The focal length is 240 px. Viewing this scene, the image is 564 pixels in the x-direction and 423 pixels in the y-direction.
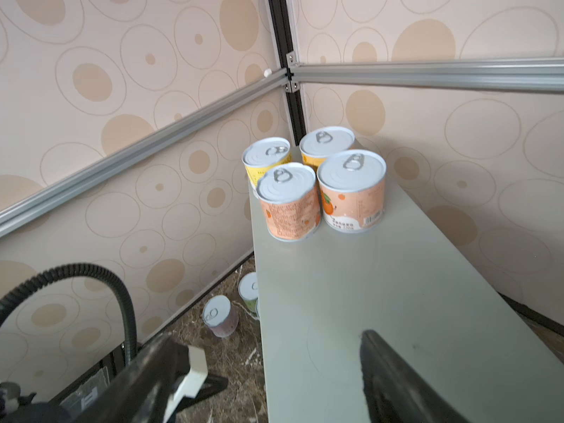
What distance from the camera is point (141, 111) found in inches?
18.53

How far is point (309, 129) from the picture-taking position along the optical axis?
751mm

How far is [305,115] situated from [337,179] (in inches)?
20.25

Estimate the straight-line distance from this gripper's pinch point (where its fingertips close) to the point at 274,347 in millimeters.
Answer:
140

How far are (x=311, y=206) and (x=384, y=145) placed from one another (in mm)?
395

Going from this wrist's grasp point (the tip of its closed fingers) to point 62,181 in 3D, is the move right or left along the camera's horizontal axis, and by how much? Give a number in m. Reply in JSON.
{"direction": "left", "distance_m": 0.401}

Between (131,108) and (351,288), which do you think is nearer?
(351,288)

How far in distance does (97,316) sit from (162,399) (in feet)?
2.18

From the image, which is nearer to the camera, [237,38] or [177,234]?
[237,38]

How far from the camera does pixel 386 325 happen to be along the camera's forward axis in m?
0.21

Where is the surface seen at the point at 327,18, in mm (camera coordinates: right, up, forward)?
(97, 388, 512)

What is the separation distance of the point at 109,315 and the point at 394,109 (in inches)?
32.52

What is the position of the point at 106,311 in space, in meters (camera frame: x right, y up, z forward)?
(-0.448, -0.239, 0.577)

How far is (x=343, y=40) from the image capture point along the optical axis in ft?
1.69

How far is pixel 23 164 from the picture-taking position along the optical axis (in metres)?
0.38

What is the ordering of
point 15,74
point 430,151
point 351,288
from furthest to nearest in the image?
1. point 430,151
2. point 15,74
3. point 351,288

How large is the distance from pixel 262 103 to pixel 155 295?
0.59m

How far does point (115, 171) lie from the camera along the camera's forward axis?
455mm

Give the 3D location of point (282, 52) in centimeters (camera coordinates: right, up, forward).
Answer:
(0.0, 38.6, 61.0)

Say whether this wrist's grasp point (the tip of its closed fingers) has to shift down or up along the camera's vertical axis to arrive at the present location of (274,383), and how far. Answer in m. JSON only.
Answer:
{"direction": "down", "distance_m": 0.084}

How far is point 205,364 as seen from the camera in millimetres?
239

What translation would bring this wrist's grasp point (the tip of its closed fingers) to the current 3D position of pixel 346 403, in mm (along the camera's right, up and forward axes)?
(54, -84, 86)

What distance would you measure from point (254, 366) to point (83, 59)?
2.156ft

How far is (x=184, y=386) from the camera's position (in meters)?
0.22

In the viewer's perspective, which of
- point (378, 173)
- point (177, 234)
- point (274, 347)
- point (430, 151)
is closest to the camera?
point (274, 347)

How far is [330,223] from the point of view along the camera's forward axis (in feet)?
1.00

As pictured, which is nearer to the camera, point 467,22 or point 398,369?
point 398,369
